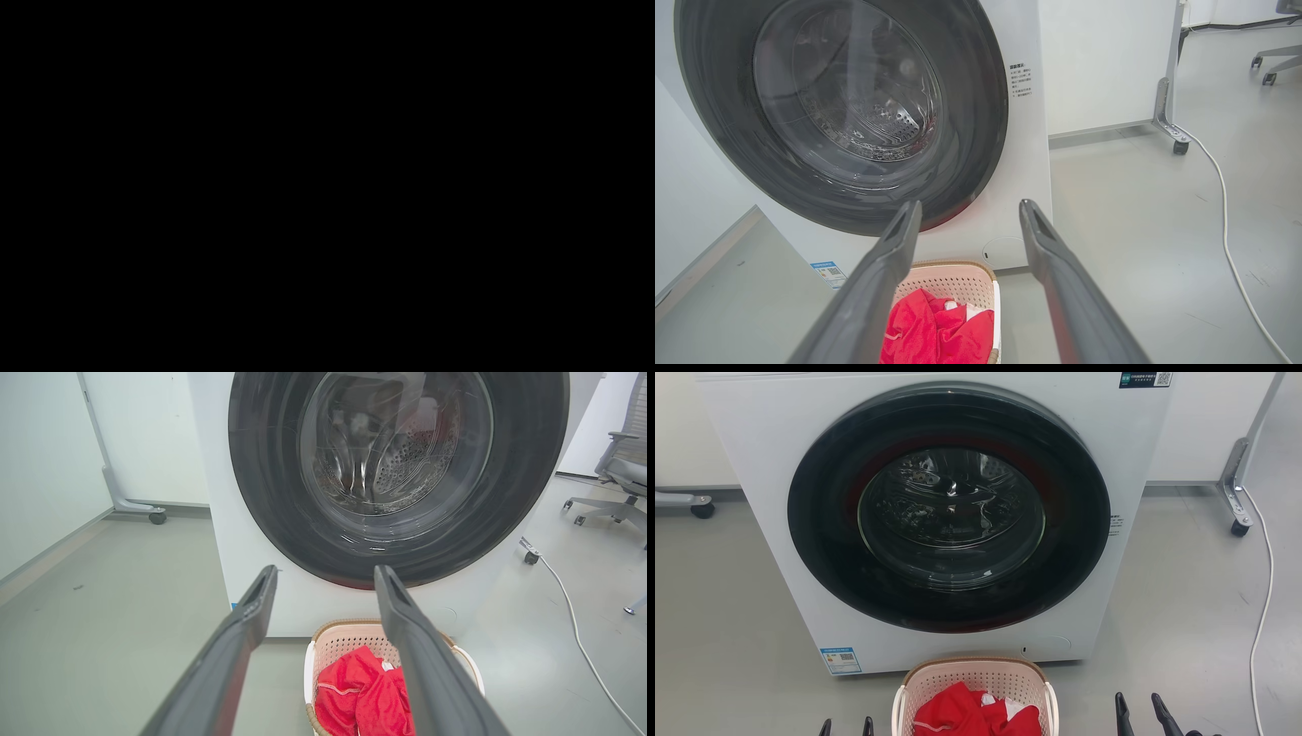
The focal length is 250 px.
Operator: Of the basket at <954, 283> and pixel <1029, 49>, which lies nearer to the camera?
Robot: pixel <1029, 49>
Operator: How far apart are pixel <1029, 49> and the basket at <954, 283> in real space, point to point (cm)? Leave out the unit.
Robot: 45.6
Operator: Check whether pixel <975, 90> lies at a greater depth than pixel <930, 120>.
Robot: No
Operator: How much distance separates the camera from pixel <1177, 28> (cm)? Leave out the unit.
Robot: 81.3
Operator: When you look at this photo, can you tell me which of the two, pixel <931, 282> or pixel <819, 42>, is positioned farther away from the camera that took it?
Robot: pixel <931, 282>
